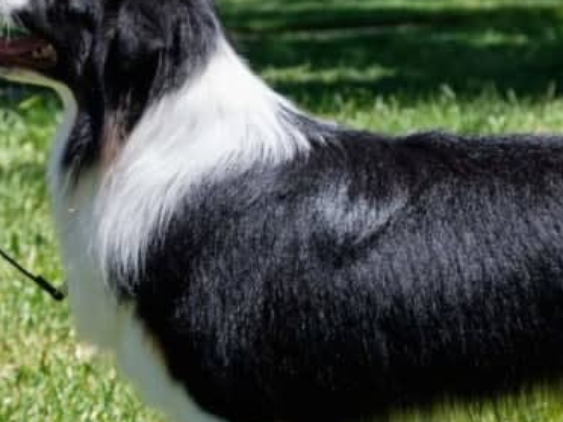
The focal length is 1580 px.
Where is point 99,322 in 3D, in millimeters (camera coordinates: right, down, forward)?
(-398, 245, 3486)

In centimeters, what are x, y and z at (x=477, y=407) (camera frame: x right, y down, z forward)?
(42, 42, 334)

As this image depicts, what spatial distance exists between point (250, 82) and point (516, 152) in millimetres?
595

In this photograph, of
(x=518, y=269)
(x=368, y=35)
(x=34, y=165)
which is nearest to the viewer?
(x=518, y=269)

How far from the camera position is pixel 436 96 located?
9136 millimetres

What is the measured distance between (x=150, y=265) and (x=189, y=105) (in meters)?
0.35

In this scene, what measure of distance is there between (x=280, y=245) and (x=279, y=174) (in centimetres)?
15

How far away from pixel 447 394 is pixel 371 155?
54 cm

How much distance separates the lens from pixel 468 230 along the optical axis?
3250 millimetres

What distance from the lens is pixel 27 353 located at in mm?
5304

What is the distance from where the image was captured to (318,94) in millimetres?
9516

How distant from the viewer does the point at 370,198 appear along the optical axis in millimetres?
3317

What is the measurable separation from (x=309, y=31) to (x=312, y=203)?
11435 mm

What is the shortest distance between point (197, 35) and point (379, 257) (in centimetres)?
60

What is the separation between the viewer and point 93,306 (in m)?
3.47

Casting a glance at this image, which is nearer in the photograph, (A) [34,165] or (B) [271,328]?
(B) [271,328]

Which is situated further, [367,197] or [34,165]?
[34,165]

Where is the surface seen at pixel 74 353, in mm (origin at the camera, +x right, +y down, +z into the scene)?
(-675, 466, 5231)

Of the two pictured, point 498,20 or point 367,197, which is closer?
point 367,197

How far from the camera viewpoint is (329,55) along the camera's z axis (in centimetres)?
1202

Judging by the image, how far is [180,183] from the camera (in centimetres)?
332

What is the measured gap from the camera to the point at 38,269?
6062 mm

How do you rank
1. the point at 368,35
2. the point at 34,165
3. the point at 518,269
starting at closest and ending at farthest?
the point at 518,269, the point at 34,165, the point at 368,35
